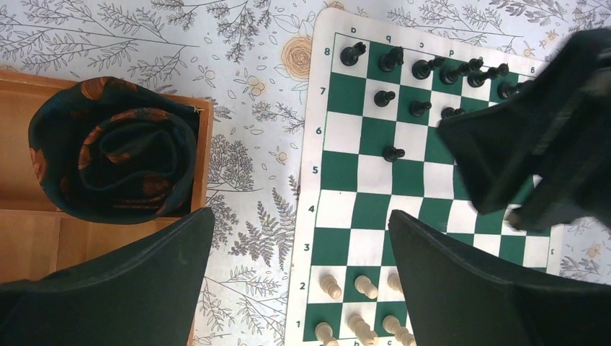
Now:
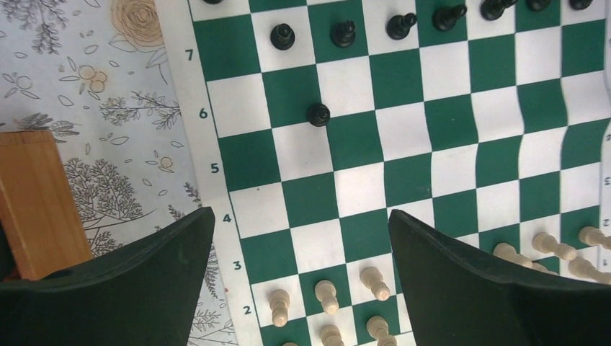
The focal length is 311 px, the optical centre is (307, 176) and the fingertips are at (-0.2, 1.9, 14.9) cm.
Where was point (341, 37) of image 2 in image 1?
[417, 110]
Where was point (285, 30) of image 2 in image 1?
[391, 96]
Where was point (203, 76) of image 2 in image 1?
[326, 107]
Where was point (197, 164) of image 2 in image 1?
[304, 164]
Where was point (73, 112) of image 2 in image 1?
[233, 103]
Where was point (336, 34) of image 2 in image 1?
[415, 107]
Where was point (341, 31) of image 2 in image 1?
[420, 106]
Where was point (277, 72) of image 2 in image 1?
[371, 119]
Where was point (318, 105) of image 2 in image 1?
[393, 147]
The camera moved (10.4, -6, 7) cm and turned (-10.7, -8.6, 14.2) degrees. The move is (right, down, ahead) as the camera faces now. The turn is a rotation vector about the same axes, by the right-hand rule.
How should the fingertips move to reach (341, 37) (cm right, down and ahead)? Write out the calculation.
In image 1: (417, 110)
Lens distortion: small
With the camera's turn undone = (417, 110) rotated by (10.7, 8.6, -14.2) degrees = (452, 4)
Parallax in x = 452 - 341 = 111 px
Pixels from centre = 452 - 307 = 145 px
Depth = (focal length * move right - pixels from centre * move ahead) / parallax = (311 * 10.4 - 145 * 7) / 111 = (3234.4 - 1015) / 111 = 2219.4 / 111 = 20.0 cm
Right of the camera = (x - centre x) * depth / focal length = (341 - 307) * 20.0 / 311 = 2.2 cm
Down from the camera = (y - centre y) * depth / focal length = (37 - 176) * 20.0 / 311 = -8.9 cm
From the fingertips = (right, down, depth) - fingertips = (2.2, -8.9, 20.0) - (-0.2, 1.9, 14.9) = (2.4, -10.8, 5.1) cm
Between the fingers? no
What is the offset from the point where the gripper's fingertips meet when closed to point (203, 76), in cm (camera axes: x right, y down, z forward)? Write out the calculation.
In image 1: (326, 107)
Lens distortion: small
With the camera's turn undone = (326, 107) rotated by (10.7, 8.6, -14.2) degrees = (349, 32)
Parallax in x = 349 - 203 = 146 px
Pixels from centre = 349 - 307 = 42 px
Depth = (focal length * move right - pixels from centre * move ahead) / parallax = (311 * 10.4 - 42 * 7) / 146 = (3234.4 - 294) / 146 = 2940.4 / 146 = 20.1 cm
Right of the camera = (x - centre x) * depth / focal length = (203 - 307) * 20.1 / 311 = -6.7 cm
Down from the camera = (y - centre y) * depth / focal length = (76 - 176) * 20.1 / 311 = -6.5 cm
From the fingertips = (right, down, depth) - fingertips = (-6.7, -6.5, 20.1) - (-0.2, 1.9, 14.9) = (-6.5, -8.4, 5.2) cm
Between the fingers? no
